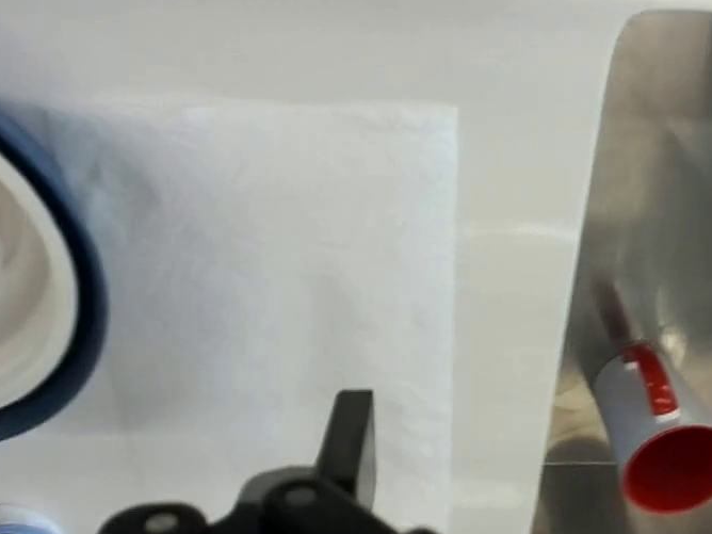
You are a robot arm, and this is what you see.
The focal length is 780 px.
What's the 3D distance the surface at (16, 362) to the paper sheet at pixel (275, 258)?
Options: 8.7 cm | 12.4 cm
12.4 cm
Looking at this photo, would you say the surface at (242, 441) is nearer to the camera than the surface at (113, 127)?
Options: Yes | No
No
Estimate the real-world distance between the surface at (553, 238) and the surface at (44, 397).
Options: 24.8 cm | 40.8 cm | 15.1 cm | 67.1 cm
24.8 cm
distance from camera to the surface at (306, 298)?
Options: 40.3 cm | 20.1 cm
40.3 cm
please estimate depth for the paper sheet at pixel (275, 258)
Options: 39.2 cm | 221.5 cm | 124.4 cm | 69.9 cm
39.2 cm
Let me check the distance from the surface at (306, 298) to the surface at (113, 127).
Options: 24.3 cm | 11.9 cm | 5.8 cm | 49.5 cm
11.9 cm
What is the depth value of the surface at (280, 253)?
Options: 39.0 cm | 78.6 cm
39.0 cm
